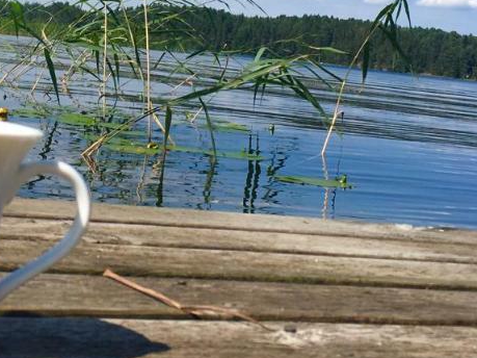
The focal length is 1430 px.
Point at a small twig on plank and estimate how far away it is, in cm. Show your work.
Position in the image: (187, 308)
Edges: (103, 277), (270, 329)
Span in pixels = √((270 - 103)² + (329 - 277)²) = 175 px
Physical span ≈ 8.2 cm
Depth = focal length · physical span / span in pixels = 1430 · 8.2 / 175 = 67.0 cm
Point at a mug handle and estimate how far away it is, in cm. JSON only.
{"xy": [58, 247], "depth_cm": 56.2}
